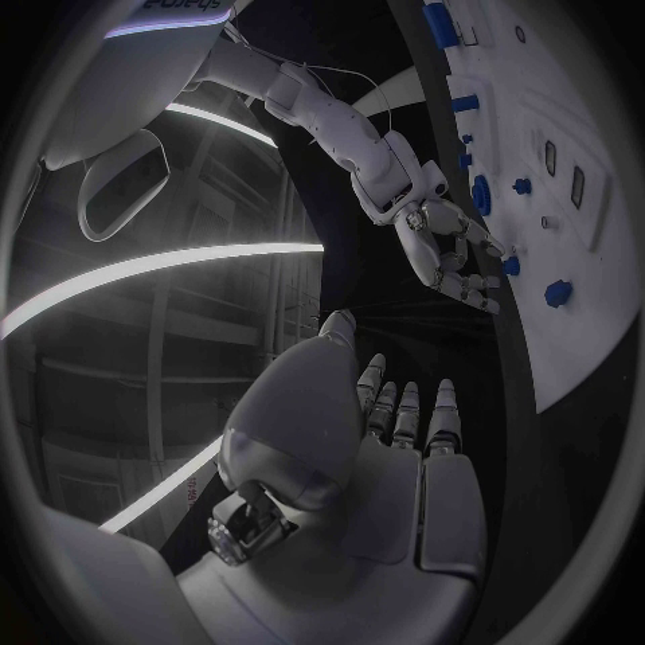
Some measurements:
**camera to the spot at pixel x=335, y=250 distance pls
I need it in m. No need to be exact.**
1.57 m.

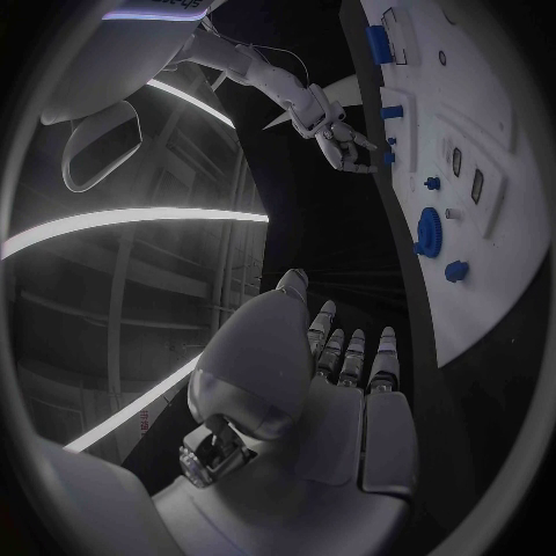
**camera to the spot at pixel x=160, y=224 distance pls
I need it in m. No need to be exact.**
1.89 m.

